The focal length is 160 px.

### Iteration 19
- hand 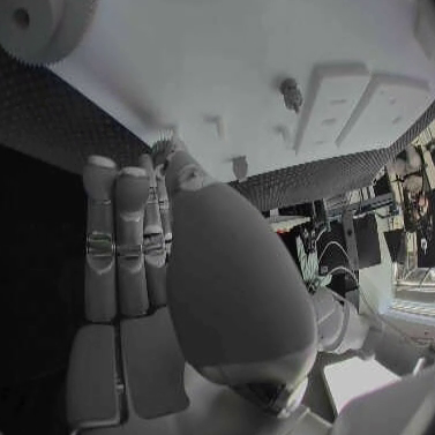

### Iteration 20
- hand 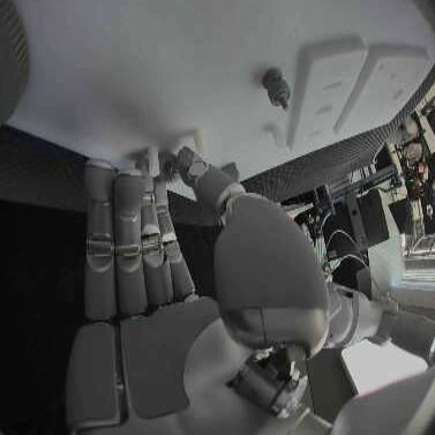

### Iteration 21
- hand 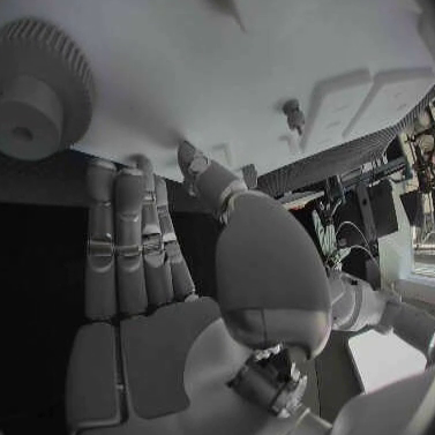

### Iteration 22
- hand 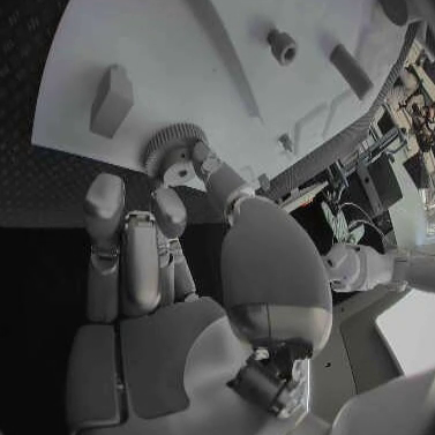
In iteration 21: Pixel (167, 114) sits 8 centimetres from the camera.
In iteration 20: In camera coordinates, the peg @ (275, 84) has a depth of 8 centimetres.
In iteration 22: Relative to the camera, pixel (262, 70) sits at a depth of 8 centimetres.
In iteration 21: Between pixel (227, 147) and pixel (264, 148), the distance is 6 centimetres.
